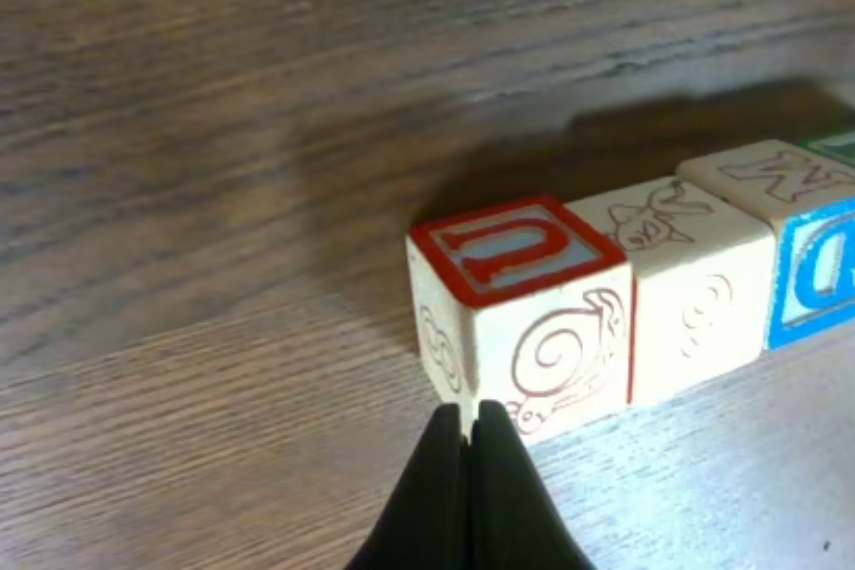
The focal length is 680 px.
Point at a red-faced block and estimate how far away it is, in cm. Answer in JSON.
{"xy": [519, 273], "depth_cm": 10.8}
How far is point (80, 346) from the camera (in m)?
0.107
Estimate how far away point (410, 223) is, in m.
0.124
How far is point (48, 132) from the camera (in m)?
0.095
